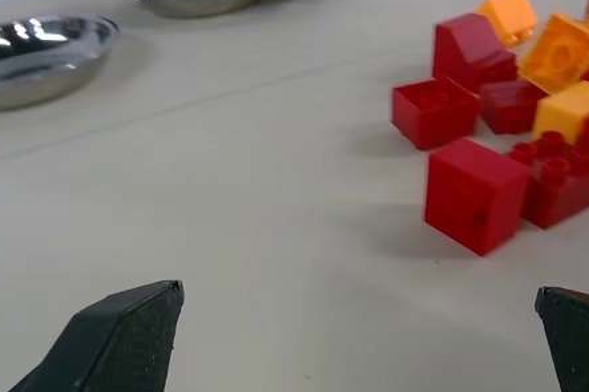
need width of the block at 476,185
Roughly is fine. -> Approximately 4 cm.
